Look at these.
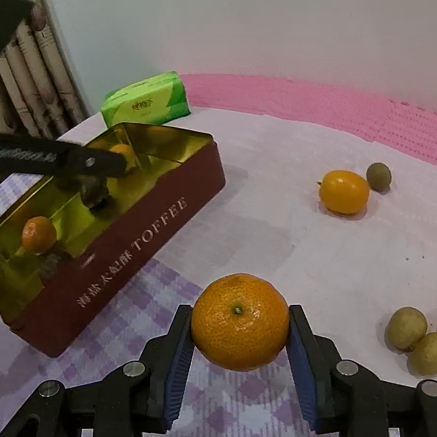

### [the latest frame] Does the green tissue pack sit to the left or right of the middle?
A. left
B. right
A

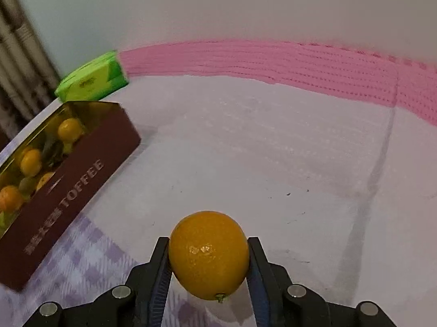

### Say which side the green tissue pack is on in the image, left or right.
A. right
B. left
B

